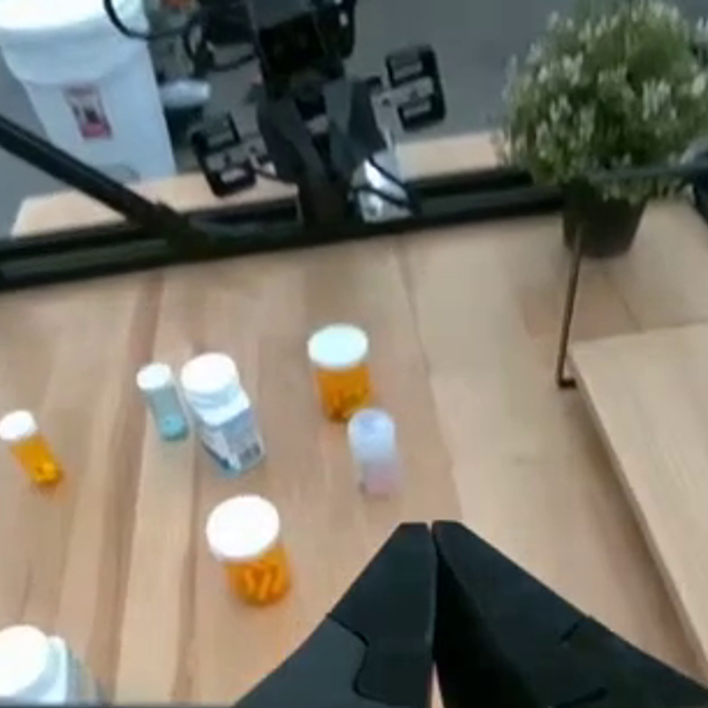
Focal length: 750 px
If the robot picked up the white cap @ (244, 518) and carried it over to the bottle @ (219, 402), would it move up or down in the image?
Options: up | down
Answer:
up
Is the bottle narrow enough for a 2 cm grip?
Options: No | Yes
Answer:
No
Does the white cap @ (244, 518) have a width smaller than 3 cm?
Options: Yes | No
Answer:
No
